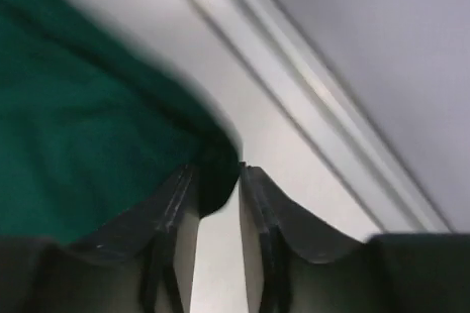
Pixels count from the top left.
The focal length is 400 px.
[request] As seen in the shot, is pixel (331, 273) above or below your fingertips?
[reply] below
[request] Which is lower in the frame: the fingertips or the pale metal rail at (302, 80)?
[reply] the fingertips
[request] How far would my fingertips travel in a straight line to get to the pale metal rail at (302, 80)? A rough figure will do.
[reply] 18 centimeters
